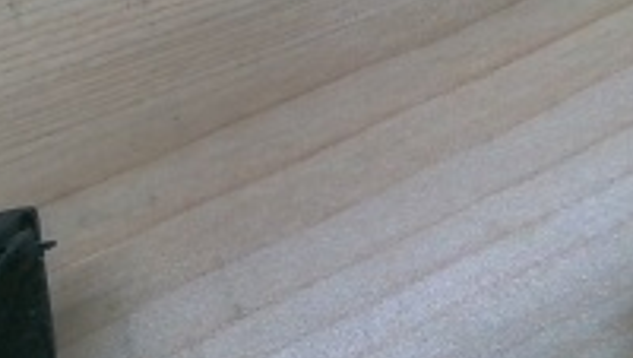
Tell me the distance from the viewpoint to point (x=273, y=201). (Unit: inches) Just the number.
4.3
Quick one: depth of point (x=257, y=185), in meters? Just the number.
0.111
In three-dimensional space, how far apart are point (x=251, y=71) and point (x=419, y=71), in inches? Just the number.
1.2
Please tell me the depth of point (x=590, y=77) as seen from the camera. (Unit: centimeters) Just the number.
12.2
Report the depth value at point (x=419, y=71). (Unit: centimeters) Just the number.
12.2
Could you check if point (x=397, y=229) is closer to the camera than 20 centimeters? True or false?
true
